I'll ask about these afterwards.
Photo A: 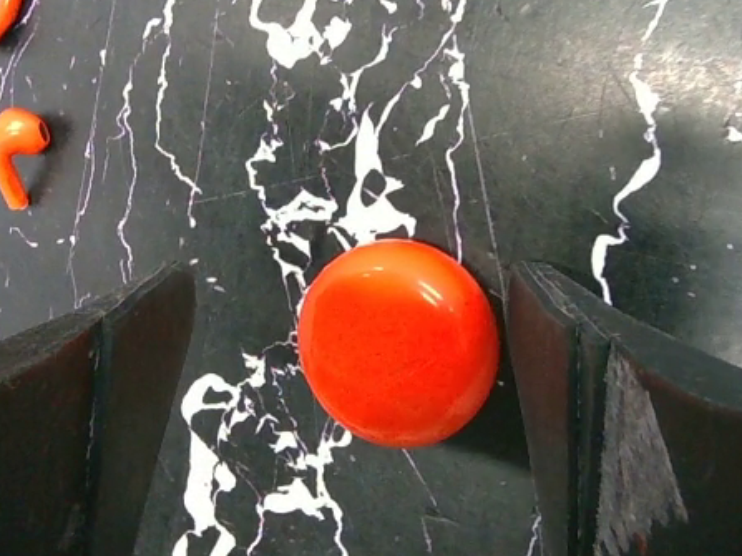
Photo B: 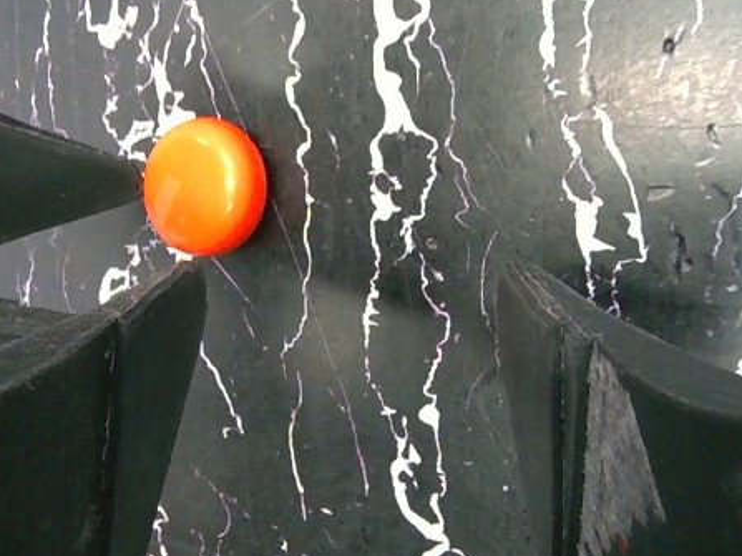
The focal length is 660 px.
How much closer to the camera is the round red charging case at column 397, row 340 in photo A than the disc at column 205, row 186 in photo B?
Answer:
0.074 m
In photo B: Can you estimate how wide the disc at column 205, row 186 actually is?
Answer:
0.048 m
